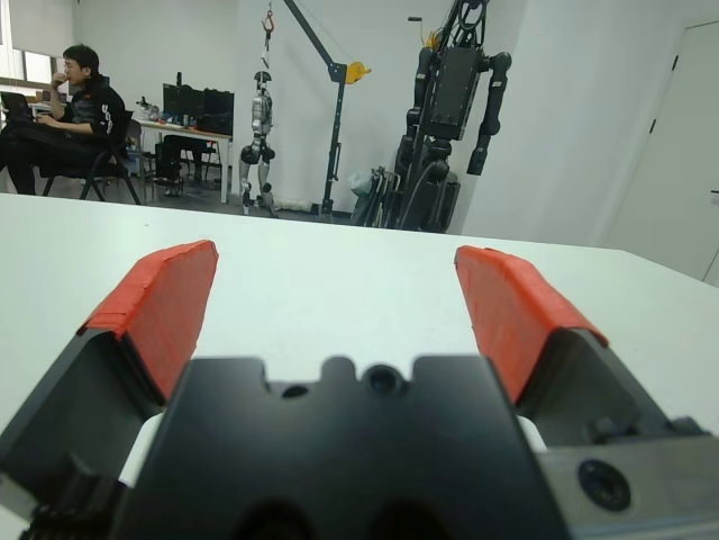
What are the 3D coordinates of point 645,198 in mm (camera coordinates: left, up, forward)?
(-2252, 617, 2436)

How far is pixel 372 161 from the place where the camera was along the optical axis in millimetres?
3277

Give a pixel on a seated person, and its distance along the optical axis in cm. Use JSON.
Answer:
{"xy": [62, 118], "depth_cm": 214.0}

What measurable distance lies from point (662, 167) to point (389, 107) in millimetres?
2143

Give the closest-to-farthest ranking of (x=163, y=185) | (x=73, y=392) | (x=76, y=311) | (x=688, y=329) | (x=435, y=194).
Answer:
(x=73, y=392), (x=76, y=311), (x=688, y=329), (x=435, y=194), (x=163, y=185)

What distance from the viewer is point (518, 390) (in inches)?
3.57

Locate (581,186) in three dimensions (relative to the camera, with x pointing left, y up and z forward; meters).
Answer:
(-1.874, 0.744, 2.590)

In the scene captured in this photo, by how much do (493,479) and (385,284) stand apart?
38.0cm

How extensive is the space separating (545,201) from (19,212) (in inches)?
118.58

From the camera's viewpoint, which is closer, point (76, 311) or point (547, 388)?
point (547, 388)

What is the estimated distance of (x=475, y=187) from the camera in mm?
2453

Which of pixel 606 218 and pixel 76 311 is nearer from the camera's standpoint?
pixel 76 311

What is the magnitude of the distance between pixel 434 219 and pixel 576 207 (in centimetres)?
156.0

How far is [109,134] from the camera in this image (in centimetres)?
216.1

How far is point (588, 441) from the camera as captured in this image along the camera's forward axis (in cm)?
7.0

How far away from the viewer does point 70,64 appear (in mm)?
2135

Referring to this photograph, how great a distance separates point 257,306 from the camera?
12.67 inches

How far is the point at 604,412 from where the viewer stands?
0.07 metres
